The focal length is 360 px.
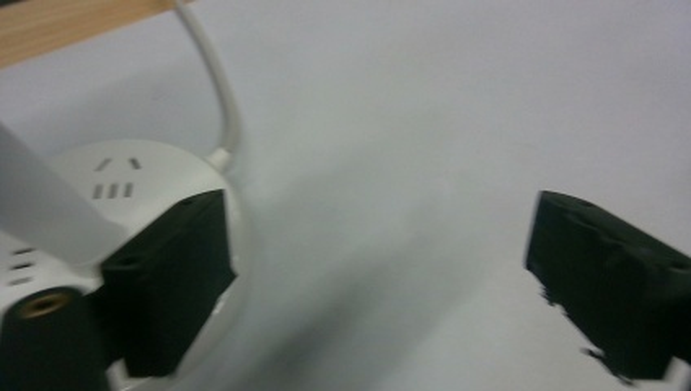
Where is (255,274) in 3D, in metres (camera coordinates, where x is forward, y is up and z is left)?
(0.177, -0.039, 0.045)

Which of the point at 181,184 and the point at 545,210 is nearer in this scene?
the point at 545,210

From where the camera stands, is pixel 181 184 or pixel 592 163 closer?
pixel 181 184

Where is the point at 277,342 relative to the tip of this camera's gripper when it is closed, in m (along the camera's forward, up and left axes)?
(0.049, -0.060, 0.041)

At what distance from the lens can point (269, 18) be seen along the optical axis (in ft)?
0.89

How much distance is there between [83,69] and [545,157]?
30.9 cm

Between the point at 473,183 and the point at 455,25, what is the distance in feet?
0.50

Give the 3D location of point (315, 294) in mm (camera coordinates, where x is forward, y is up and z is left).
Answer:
(175, -49, 15)

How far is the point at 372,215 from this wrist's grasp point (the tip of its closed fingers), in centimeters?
8.6

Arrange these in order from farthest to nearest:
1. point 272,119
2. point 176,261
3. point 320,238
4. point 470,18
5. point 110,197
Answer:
point 470,18 → point 272,119 → point 320,238 → point 110,197 → point 176,261

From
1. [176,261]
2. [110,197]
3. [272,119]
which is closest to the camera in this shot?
[176,261]

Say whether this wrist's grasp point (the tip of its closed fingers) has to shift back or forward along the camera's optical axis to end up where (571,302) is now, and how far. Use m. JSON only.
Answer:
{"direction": "back", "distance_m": 0.037}

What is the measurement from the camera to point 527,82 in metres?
0.27

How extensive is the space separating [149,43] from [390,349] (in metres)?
0.25

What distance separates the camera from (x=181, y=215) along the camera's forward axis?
0.08 meters

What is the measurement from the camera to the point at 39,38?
0.26m

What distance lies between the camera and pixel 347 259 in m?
0.18

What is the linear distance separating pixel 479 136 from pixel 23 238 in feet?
0.77

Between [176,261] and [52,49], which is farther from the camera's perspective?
[52,49]

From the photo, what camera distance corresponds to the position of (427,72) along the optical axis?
259 mm

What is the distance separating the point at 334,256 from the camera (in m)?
0.19

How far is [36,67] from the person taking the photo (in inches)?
8.97

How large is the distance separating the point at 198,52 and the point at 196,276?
216 millimetres

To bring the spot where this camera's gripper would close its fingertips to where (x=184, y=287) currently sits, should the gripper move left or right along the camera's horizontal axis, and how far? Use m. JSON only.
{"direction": "left", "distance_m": 0.044}

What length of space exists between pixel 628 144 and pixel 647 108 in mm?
46

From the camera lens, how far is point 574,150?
236mm

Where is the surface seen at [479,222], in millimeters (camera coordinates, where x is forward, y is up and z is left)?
(203, -15, -77)
